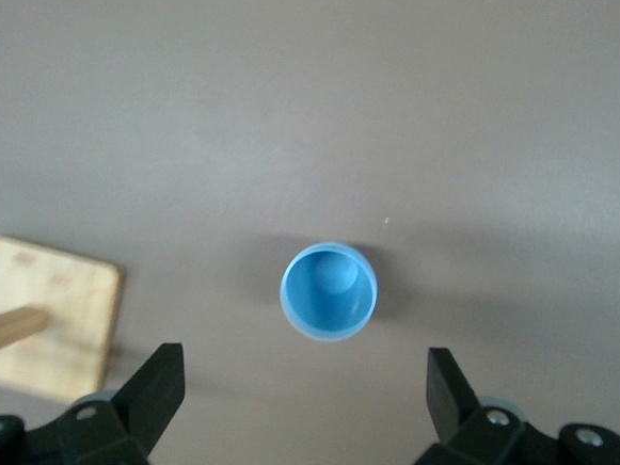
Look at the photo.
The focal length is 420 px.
Q1. The cup — how far ahead of the fingertips along the approach axis (cm)? Tell me briefly.
A1. Close to 27 cm.

Q2. Verify: TCP axis passes within 2 cm of the cup. Write 1 for yes and 0 for no.
A2. 0

